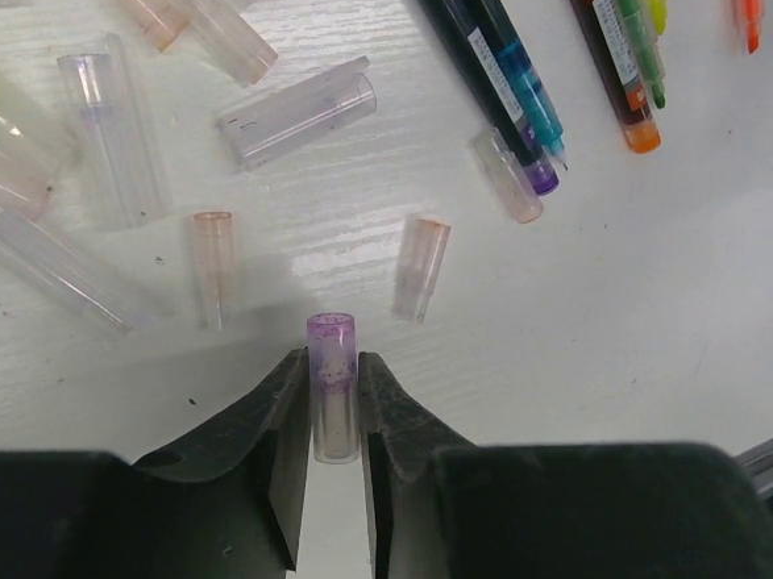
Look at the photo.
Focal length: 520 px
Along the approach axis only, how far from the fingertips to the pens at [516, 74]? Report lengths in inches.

about 3 in

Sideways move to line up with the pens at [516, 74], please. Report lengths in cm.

right 5 cm

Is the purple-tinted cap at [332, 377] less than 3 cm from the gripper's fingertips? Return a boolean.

true

